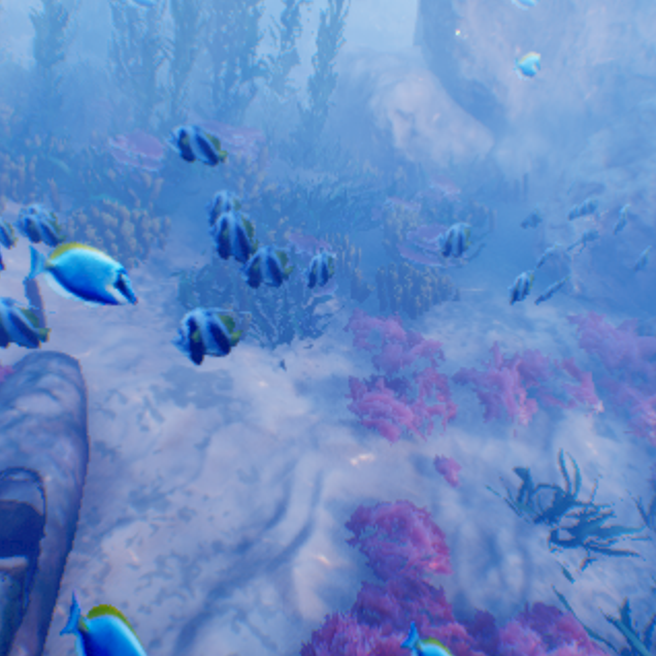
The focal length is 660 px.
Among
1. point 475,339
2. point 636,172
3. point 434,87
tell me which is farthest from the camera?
point 434,87

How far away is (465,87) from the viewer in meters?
17.2

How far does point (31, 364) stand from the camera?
9.01 metres

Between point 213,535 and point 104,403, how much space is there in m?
2.56

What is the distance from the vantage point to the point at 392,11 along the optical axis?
101 feet

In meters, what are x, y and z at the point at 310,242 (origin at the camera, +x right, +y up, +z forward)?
(-0.33, 1.70, 12.82)

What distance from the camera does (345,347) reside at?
464 inches

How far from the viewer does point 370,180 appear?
1672cm

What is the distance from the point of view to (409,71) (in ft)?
56.8

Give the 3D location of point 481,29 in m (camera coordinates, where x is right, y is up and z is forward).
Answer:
(4.01, 7.78, 16.79)

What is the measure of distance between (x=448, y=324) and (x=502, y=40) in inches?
367

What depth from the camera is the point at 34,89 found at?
15646mm

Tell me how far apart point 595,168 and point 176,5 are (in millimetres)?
9830

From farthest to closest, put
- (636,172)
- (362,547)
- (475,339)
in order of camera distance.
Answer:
(636,172) → (475,339) → (362,547)

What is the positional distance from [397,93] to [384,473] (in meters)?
10.9

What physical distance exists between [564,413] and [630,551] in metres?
2.67

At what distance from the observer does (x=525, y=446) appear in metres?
10.4

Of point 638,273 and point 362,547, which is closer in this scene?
point 362,547

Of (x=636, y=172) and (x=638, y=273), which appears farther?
(x=636, y=172)

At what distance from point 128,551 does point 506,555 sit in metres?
4.73

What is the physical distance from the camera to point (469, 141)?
17.2 metres

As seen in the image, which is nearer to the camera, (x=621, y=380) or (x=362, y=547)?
(x=362, y=547)

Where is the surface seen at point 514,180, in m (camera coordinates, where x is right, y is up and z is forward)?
(4.70, 3.73, 16.33)
